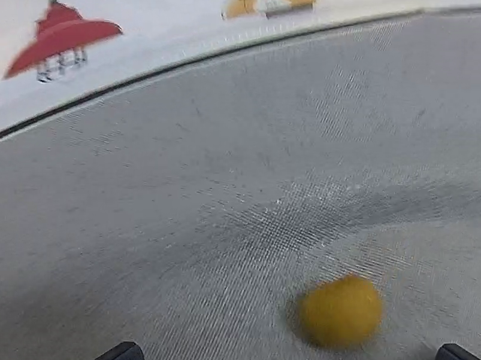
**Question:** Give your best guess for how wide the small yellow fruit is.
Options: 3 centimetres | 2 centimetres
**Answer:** 3 centimetres

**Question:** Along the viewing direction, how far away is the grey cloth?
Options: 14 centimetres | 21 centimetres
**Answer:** 21 centimetres

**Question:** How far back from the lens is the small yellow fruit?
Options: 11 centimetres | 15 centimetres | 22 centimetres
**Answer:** 15 centimetres

